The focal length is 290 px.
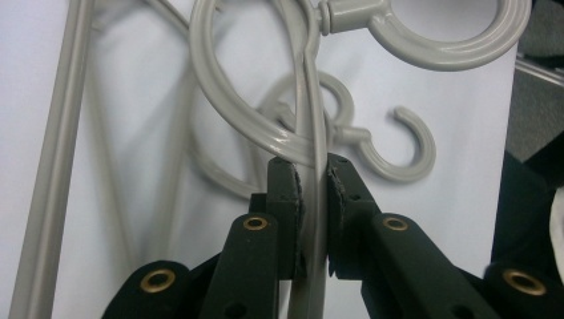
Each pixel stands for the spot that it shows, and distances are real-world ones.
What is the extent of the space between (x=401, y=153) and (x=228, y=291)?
20.2 centimetres

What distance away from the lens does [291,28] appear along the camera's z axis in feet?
0.39

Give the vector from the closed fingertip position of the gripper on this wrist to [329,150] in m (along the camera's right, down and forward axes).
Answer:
(0.026, -0.014, 0.106)

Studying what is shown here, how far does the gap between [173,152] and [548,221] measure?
1.138ft

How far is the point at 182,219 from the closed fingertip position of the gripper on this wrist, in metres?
0.11

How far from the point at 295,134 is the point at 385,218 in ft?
0.13

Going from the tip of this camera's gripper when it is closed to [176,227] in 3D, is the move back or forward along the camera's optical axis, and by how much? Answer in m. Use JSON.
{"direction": "forward", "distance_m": 0.076}

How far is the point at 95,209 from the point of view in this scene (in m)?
0.19

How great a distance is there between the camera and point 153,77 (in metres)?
0.23

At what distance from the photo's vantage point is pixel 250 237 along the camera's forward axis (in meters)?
0.07

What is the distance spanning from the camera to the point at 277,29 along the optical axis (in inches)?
10.47

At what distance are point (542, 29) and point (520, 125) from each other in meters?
0.53

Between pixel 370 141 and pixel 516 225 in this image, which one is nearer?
pixel 370 141

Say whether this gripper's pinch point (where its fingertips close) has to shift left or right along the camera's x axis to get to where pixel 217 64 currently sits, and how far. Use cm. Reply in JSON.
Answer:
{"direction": "left", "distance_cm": 3.4}

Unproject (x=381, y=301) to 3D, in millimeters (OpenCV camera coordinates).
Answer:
(22, 31, 63)

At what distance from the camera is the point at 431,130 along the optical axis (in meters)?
0.23

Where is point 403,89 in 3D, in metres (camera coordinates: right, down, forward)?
(0.105, -0.060, 0.248)

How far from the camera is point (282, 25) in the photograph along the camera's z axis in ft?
0.88

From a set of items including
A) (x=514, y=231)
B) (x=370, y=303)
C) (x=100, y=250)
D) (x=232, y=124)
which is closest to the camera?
(x=370, y=303)

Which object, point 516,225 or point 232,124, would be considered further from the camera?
point 516,225

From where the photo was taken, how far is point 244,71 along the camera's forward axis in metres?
0.24

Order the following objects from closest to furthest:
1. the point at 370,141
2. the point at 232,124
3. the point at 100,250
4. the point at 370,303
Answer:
the point at 370,303 < the point at 232,124 < the point at 100,250 < the point at 370,141

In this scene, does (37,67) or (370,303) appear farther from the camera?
(37,67)

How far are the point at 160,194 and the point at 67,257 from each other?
65mm

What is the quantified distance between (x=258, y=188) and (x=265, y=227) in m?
0.12

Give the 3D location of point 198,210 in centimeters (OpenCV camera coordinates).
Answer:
(-5.6, 3.4, 19.5)

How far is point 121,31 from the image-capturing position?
0.827ft
